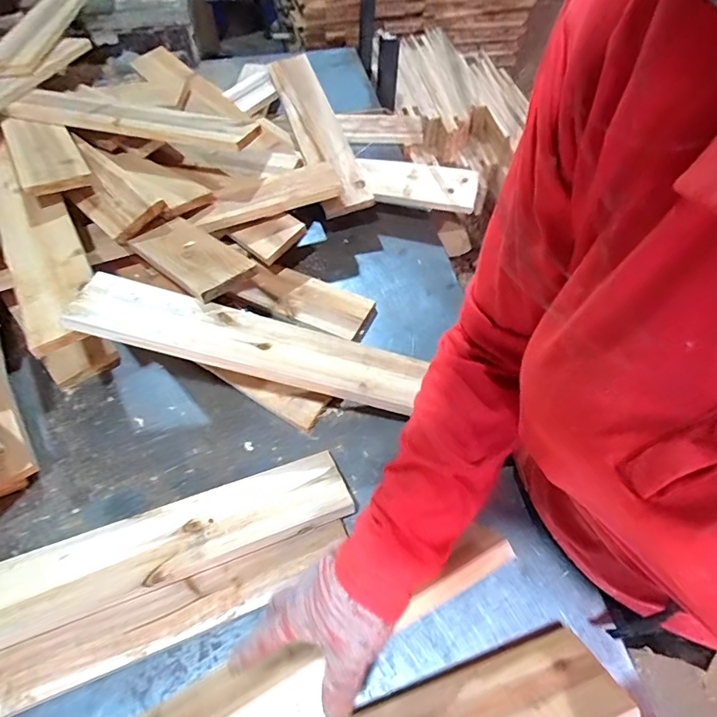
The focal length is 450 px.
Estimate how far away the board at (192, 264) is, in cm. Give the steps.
Edges: (128, 242), (256, 264)
Physical span ~ 15.8 cm
Span in pixels = sqrt((256 - 128)**2 + (264 - 242)**2) = 130 px
Distance from the camera = focal length * physical span / span in pixels = 450 * 15.8 / 130 = 54.7 cm
